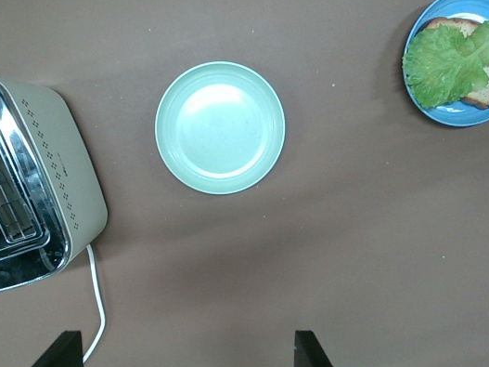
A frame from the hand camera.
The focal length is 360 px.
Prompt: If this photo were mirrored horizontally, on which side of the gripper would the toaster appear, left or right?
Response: right

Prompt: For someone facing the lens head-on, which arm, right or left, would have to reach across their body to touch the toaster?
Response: left

